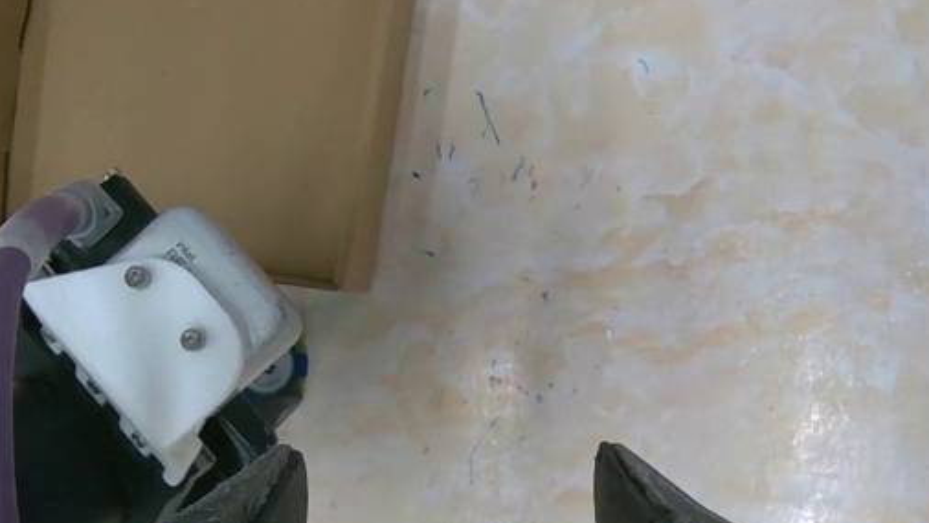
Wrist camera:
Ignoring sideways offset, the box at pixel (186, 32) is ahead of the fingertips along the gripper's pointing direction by 10 inches.
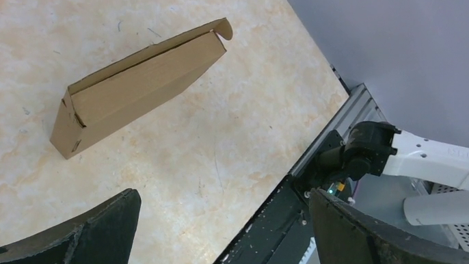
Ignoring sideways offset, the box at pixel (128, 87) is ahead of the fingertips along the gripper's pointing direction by 6 inches.
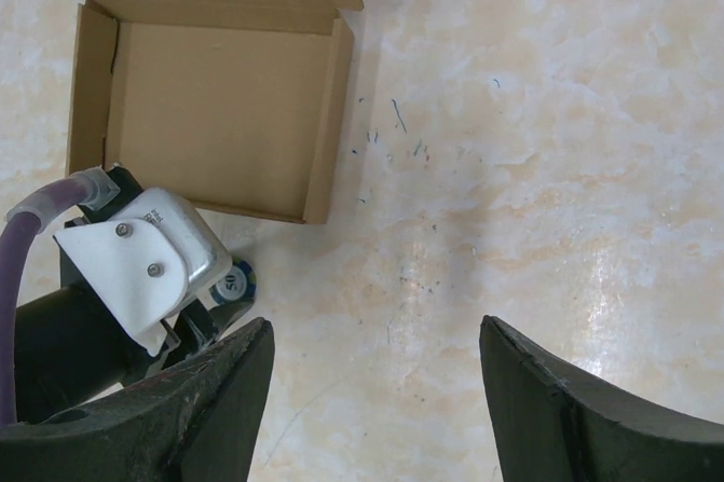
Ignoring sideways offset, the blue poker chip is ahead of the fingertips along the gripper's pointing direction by 5 inches.
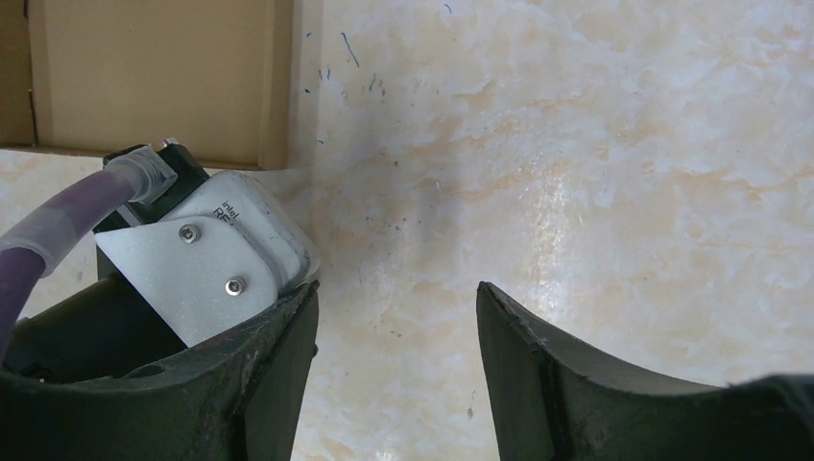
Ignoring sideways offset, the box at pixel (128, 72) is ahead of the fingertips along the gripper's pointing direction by 8 inches.
